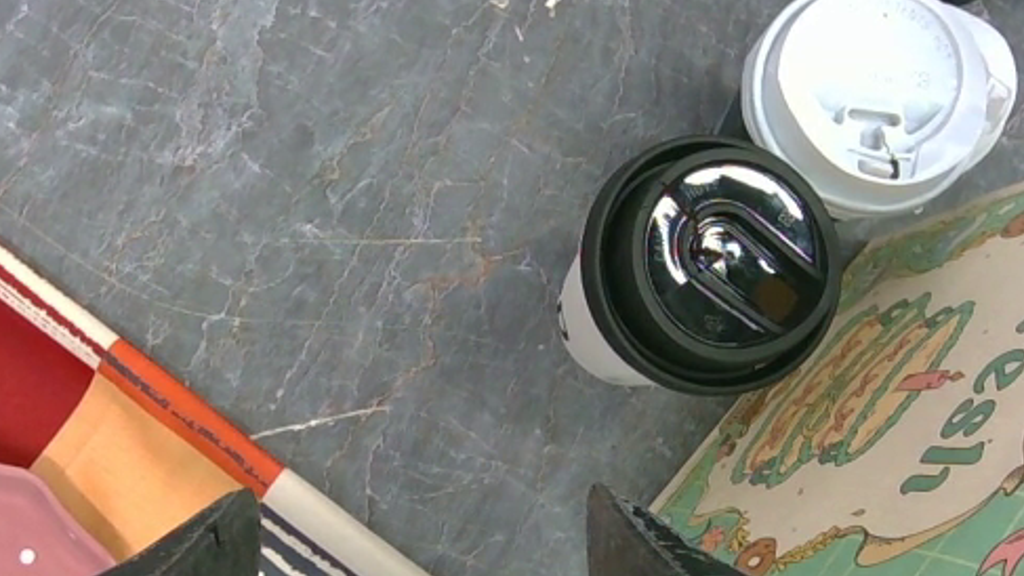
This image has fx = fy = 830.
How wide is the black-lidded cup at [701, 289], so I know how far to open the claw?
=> 3 inches
